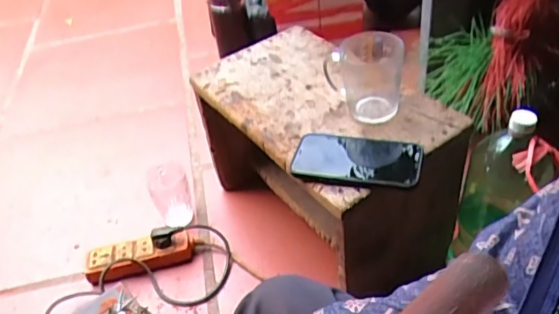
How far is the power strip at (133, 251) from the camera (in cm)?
92.1
